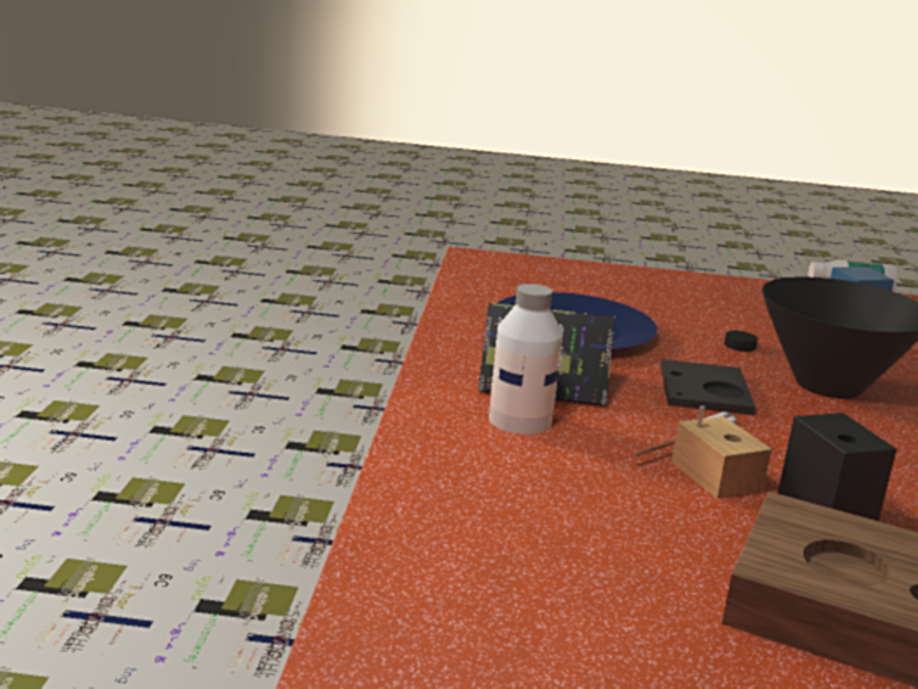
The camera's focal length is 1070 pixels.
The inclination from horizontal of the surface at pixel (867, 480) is 90 degrees.
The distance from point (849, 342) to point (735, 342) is 0.180 metres.
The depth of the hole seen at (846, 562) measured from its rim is 0.009 metres.
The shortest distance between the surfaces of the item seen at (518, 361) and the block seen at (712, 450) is 0.111 metres.
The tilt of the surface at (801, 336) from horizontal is 62 degrees.
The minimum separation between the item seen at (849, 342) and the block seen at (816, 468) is 0.166 metres.
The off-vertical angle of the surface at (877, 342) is 26 degrees.
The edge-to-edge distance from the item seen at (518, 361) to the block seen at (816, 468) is 0.201 metres.
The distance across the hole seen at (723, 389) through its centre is 0.040 metres.
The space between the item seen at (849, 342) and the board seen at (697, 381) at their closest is 0.045 metres.
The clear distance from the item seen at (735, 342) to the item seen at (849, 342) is 0.054 metres.
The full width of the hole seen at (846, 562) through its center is 0.055 metres.
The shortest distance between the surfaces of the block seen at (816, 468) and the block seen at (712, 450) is 0.013 metres.
